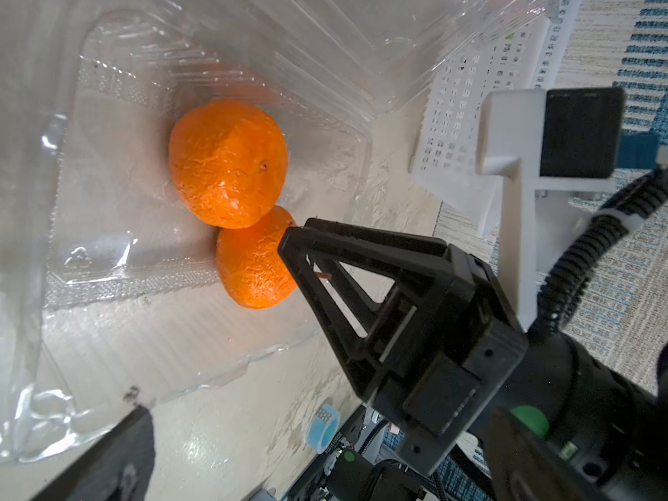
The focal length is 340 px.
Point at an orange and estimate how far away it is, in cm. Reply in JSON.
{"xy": [228, 150], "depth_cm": 13.9}
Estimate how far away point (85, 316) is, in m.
0.153
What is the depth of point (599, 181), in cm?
12.6
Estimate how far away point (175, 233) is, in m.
0.177
